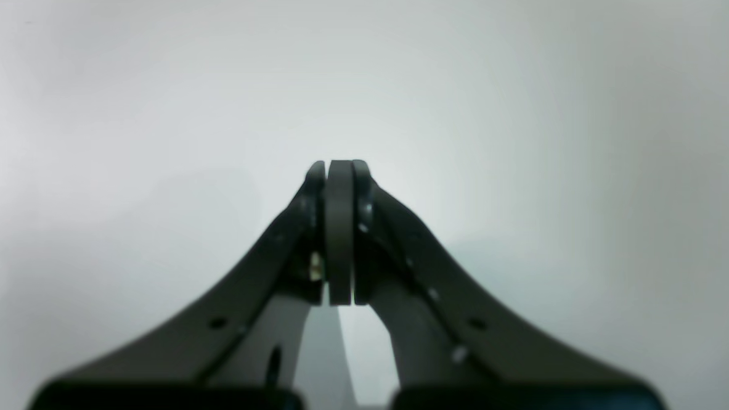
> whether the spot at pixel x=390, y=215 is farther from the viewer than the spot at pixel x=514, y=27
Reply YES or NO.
NO
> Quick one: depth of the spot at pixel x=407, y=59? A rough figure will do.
I'd say 19 cm.
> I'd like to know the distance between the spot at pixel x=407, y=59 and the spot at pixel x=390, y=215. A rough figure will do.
That's roughly 13 cm.
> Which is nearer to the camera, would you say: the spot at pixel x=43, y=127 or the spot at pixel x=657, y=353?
The spot at pixel x=43, y=127 sits closer.
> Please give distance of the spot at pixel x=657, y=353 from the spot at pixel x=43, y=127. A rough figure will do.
My estimate is 34 cm.
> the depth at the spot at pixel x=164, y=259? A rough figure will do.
16 cm.
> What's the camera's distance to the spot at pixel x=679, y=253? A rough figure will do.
The depth is 20 cm.
